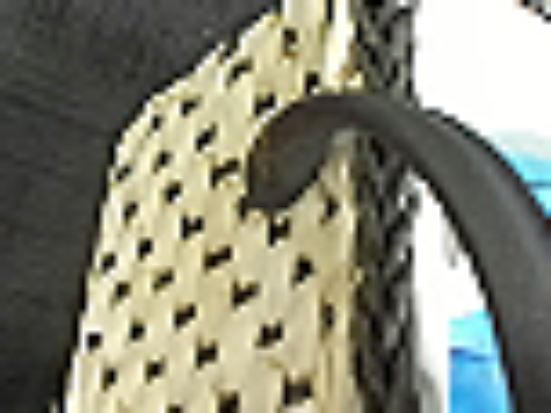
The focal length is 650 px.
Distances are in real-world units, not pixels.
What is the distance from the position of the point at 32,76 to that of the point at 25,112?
0.133ft

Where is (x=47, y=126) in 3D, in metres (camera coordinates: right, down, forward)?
(-0.239, -0.086, 0.727)

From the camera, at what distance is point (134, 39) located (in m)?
0.784

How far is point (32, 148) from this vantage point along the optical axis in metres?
0.717

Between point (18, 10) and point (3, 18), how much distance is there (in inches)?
0.68

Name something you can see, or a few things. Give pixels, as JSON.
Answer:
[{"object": "basket", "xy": [221, 322]}]

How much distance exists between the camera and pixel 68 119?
739 millimetres

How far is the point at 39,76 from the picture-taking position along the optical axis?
72.9 centimetres

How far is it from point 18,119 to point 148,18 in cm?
19.5

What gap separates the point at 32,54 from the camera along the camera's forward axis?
72.7cm

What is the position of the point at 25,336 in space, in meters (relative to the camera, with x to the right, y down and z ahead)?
(-0.246, 0.129, 0.699)

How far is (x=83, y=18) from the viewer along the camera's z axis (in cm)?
75.7

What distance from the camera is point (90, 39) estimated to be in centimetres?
76.0

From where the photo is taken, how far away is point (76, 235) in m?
0.732
